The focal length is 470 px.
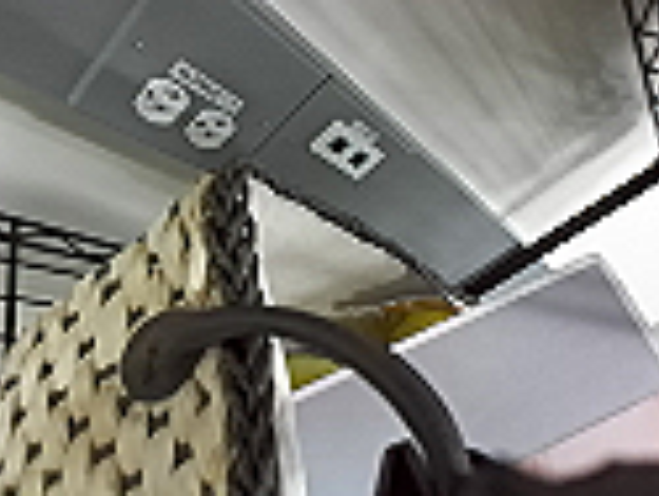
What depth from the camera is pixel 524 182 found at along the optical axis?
0.619 meters

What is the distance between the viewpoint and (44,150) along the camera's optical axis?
1.216ft

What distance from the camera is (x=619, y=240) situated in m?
0.810

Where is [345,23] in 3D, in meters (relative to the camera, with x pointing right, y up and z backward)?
(0.013, 0.176, -0.376)

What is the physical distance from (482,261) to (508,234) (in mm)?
54

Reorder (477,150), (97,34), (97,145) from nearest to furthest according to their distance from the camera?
1. (97,34)
2. (97,145)
3. (477,150)

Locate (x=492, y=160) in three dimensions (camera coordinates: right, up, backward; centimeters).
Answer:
(19.6, 10.4, -56.6)

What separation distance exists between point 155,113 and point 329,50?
0.496 feet

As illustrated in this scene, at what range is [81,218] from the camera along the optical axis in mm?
437

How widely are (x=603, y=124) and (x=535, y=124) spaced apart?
0.110m

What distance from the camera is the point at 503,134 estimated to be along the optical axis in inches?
21.13

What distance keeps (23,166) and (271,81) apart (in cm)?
20.9

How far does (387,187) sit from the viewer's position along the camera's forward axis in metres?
0.471

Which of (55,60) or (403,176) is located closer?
(55,60)

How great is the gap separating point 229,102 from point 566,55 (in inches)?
13.74

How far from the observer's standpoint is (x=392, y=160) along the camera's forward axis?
0.443 m

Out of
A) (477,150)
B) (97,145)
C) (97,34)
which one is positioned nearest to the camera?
(97,34)

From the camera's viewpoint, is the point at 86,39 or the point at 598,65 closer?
the point at 86,39

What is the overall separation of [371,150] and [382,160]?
0.019 metres

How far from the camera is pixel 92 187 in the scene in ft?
1.353

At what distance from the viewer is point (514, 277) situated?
65.8cm

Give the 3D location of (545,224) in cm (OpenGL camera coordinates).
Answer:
(33.1, 3.6, -71.9)
